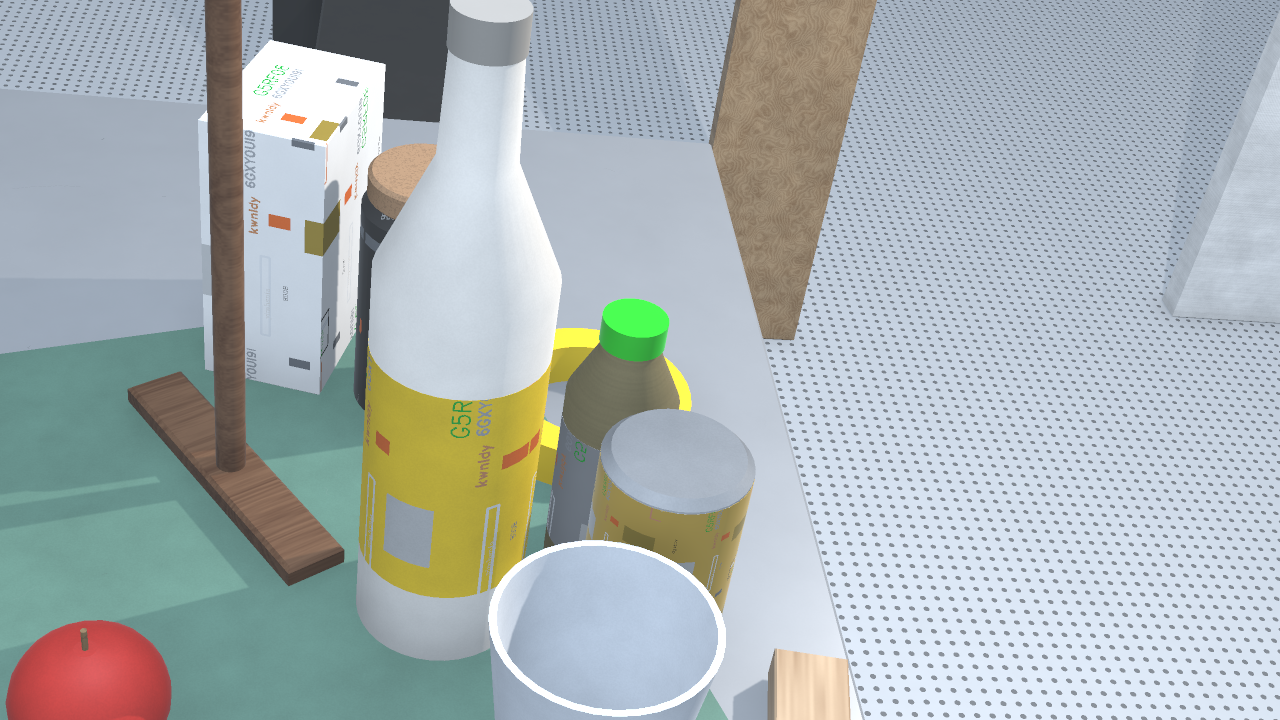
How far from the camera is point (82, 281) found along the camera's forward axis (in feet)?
2.97

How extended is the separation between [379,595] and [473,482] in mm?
87

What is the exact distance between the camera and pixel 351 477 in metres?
0.80

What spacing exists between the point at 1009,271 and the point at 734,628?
2.09 meters

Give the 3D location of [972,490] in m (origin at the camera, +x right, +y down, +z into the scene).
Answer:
(0.473, 0.186, 2.240)

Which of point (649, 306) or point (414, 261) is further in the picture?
point (649, 306)

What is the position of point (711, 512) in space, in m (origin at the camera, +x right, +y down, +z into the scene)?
(0.029, 0.062, 0.639)

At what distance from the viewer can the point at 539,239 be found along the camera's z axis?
614mm

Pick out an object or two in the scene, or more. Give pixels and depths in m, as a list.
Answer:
- bottle (457,359): 0.610 m

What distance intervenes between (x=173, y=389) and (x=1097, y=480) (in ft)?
5.73

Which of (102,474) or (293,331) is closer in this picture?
(102,474)

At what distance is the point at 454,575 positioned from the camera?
67.9cm

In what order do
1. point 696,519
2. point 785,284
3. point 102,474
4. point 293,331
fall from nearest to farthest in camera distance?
point 696,519
point 102,474
point 293,331
point 785,284

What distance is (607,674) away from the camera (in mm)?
661

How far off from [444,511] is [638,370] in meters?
0.11

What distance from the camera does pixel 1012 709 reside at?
6.271 feet

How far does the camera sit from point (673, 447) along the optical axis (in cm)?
66.1

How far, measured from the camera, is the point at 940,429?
2345 mm
